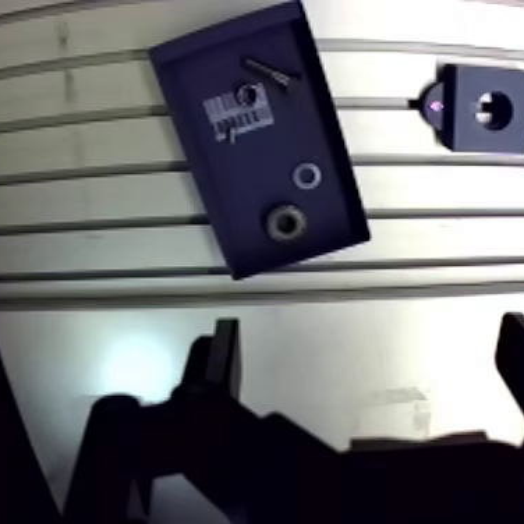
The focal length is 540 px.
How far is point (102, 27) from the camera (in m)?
0.40
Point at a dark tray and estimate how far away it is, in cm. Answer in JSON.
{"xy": [259, 137], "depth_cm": 44.0}
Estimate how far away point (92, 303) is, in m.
0.50
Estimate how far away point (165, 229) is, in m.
0.48
